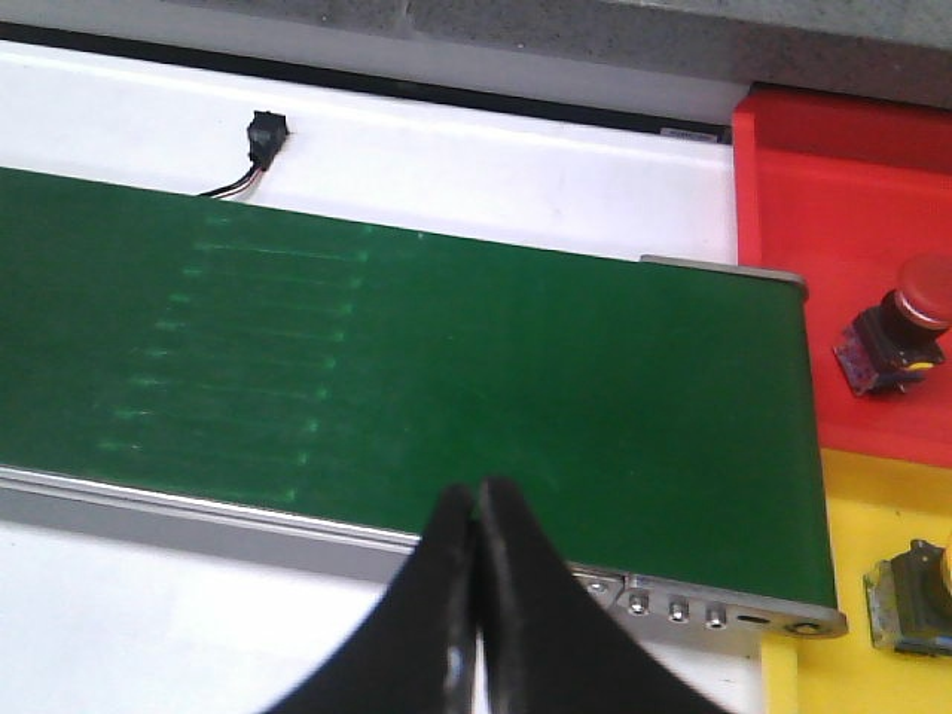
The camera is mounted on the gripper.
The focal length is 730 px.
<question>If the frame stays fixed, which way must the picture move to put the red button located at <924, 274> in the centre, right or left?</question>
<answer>left</answer>
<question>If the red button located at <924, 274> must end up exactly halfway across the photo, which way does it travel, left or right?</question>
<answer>left</answer>
